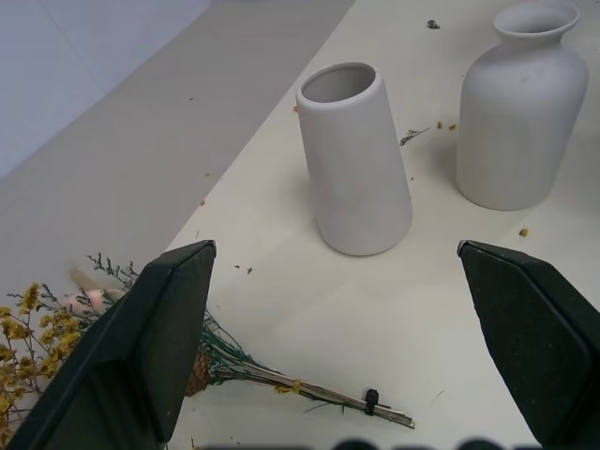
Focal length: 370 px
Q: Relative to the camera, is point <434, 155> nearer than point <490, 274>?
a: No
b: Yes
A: a
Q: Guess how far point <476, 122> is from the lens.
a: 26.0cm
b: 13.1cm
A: a
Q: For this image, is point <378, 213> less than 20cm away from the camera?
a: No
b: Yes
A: a
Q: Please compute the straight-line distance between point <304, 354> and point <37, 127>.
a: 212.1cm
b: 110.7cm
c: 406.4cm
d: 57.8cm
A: d
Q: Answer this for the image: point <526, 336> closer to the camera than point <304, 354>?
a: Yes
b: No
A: a
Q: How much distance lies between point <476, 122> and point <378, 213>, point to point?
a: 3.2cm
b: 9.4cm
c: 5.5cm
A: b
